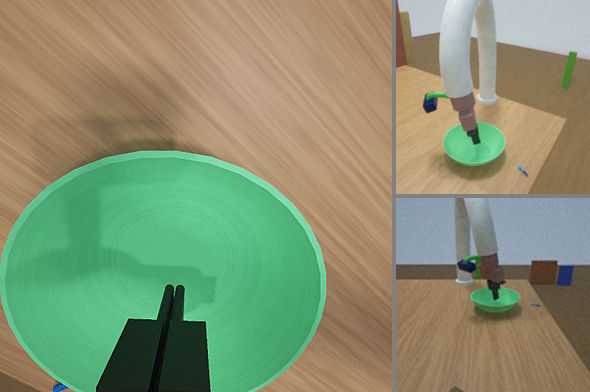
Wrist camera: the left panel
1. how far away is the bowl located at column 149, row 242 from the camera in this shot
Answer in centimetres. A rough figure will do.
The depth of the bowl located at column 149, row 242 is 17 centimetres.
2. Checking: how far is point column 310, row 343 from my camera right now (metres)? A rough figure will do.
In this image, the depth of point column 310, row 343 is roughly 0.21 metres.
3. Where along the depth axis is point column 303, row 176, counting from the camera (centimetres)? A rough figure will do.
The distance from the camera to point column 303, row 176 is 16 centimetres.
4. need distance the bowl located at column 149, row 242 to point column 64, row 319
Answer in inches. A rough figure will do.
The estimated distance from point column 64, row 319 to the bowl located at column 149, row 242 is 3 inches.
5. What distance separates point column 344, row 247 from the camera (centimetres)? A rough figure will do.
Point column 344, row 247 lies at roughly 18 centimetres from the camera.
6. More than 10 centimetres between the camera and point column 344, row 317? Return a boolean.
true
